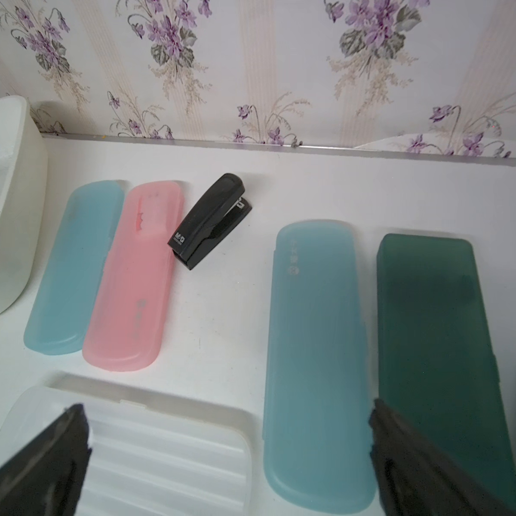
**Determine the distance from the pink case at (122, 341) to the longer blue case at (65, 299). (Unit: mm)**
97 mm.

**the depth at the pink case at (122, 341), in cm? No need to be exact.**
28 cm.

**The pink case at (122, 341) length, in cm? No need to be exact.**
22 cm.

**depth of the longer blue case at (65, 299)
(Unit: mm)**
321 mm.

